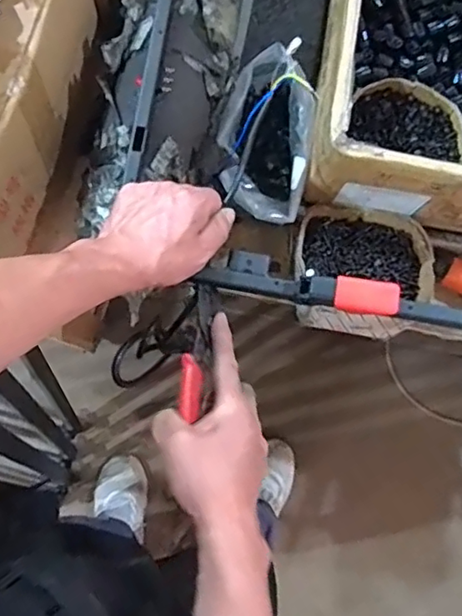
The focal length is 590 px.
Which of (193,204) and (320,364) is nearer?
(193,204)

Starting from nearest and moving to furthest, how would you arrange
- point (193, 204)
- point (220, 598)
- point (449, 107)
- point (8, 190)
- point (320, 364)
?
1. point (220, 598)
2. point (193, 204)
3. point (8, 190)
4. point (449, 107)
5. point (320, 364)

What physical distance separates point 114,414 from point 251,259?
0.938 meters

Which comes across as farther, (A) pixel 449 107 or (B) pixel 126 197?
(A) pixel 449 107

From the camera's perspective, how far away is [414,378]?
4.964 feet

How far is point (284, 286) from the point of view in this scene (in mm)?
563

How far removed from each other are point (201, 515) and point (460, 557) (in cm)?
107.0

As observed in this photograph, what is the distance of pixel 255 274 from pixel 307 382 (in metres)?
0.921

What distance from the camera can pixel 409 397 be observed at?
1.461 metres

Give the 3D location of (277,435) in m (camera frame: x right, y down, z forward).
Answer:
(0.102, 0.287, 1.413)

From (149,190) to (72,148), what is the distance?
236 mm

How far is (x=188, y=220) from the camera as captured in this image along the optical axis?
1.674 feet

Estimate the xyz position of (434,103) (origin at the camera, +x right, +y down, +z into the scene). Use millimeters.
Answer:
(258, -263, 755)

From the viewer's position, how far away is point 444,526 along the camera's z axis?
138.9 centimetres

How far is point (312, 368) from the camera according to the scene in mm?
1454

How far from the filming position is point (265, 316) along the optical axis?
144.7 cm

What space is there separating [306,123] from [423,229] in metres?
0.204

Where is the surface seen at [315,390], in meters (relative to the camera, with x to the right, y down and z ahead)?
(0.197, 0.188, 1.450)

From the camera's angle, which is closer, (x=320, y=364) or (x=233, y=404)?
(x=233, y=404)

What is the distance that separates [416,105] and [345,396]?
835mm

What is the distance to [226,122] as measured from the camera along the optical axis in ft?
2.357

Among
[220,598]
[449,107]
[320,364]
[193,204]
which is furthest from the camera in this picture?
[320,364]

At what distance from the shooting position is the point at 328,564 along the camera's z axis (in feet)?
4.686
